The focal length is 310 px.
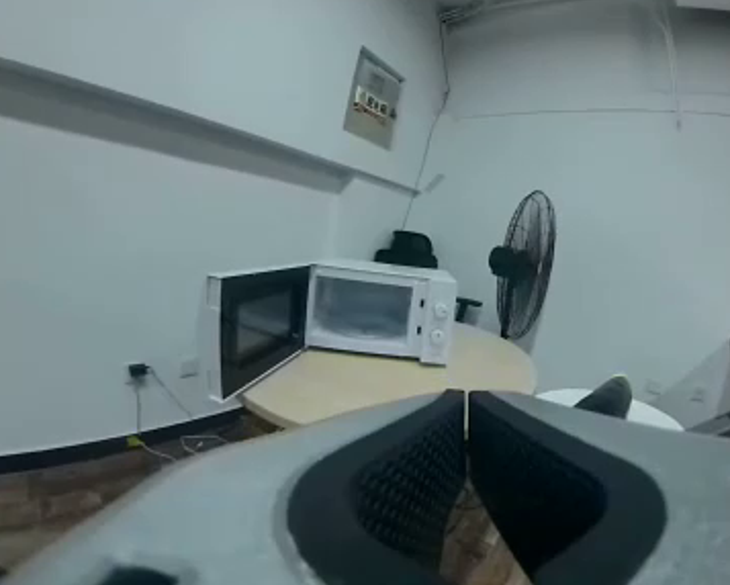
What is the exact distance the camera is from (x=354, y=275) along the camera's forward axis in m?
0.90

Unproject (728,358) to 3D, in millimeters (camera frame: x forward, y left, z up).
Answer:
(1010, -2030, -515)

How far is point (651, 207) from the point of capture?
1262 mm

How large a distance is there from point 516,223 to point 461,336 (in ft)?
2.42

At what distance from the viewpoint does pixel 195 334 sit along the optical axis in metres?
1.52

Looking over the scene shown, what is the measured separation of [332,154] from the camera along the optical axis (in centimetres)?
165.1

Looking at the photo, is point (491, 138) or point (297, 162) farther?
point (491, 138)

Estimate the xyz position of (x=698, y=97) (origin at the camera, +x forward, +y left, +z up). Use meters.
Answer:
(0.917, -1.960, 1.172)

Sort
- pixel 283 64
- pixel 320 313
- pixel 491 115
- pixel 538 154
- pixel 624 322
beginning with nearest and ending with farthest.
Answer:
pixel 320 313, pixel 283 64, pixel 624 322, pixel 538 154, pixel 491 115

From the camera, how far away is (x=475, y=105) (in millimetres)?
1992

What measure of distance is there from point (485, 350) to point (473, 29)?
2576 millimetres

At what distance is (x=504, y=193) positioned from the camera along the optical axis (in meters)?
1.91

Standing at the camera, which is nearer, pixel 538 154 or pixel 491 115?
pixel 538 154

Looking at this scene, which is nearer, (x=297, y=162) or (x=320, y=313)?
(x=320, y=313)

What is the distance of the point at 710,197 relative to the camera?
1.00 metres

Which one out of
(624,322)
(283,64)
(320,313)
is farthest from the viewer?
(624,322)

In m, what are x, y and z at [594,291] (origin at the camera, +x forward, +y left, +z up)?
(1.562, -1.386, -0.036)

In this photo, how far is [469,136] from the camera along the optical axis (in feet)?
6.73

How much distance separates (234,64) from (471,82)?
1.77m

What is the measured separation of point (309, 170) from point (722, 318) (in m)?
2.61

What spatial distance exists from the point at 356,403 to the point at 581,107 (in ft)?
7.13

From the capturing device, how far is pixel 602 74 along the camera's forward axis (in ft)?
4.34

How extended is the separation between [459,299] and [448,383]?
4.799ft
